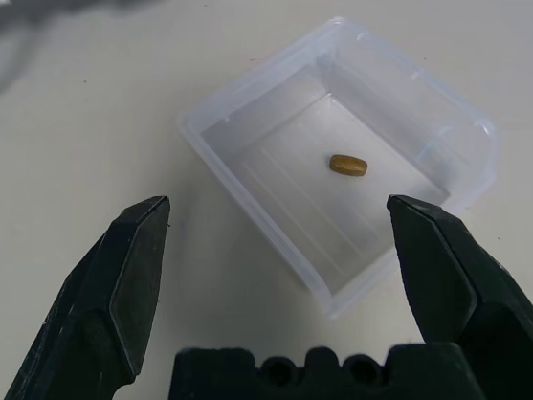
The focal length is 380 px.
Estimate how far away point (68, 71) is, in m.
0.271
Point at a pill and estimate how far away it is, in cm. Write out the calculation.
Location: (349, 164)
Endpoints: (328, 162), (367, 169)
Apparent size = √((367 - 328)² + (169 - 162)²) = 40 px
Actual size ≈ 2.0 cm
Distance from the camera = focal length × actual size / apparent size = 380 × 2.0 / 40 = 19.0 cm
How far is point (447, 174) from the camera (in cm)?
19.4
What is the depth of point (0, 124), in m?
0.250
